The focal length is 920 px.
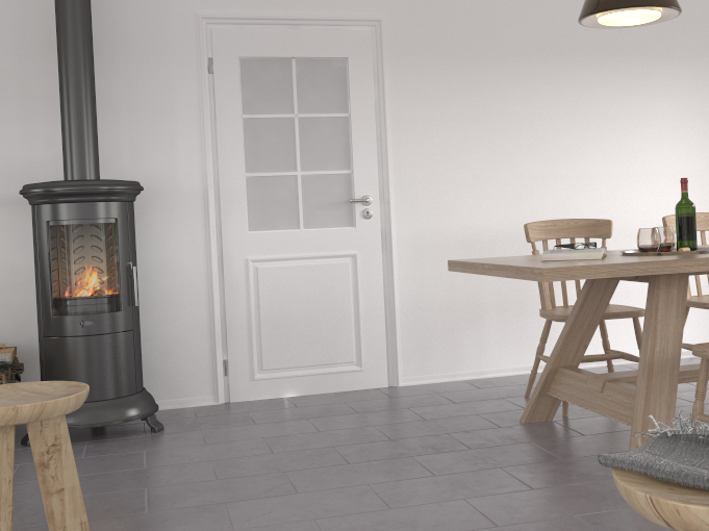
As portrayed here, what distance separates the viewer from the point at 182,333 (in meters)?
4.95

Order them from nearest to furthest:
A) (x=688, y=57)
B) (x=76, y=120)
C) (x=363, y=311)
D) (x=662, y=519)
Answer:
(x=662, y=519) < (x=76, y=120) < (x=363, y=311) < (x=688, y=57)

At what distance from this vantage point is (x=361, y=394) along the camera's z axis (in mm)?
5054

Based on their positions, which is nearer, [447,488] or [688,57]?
[447,488]

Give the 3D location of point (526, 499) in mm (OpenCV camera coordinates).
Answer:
(563, 764, 3020)

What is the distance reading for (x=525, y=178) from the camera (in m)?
5.36

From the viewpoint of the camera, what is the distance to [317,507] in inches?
121

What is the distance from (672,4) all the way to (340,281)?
2.36 meters

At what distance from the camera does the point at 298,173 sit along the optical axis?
5075 millimetres

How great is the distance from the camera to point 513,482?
3.22m

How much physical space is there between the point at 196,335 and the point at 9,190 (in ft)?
3.91

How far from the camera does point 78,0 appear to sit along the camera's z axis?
4351 millimetres

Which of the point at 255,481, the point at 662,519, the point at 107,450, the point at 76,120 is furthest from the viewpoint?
the point at 76,120

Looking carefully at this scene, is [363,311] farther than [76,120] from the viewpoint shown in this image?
Yes

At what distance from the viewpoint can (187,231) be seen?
194 inches

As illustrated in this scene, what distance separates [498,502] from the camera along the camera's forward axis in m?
3.01

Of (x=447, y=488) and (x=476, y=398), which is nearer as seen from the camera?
(x=447, y=488)

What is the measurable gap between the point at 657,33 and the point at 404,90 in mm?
1668

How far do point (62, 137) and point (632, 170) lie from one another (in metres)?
3.25

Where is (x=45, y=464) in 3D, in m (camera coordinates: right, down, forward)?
(-0.90, 0.58, 2.78)

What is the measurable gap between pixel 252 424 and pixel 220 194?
50.2 inches

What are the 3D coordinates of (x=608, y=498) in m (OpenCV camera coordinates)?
(0.82, 0.75, 2.98)

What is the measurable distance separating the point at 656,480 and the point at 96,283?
3204 millimetres
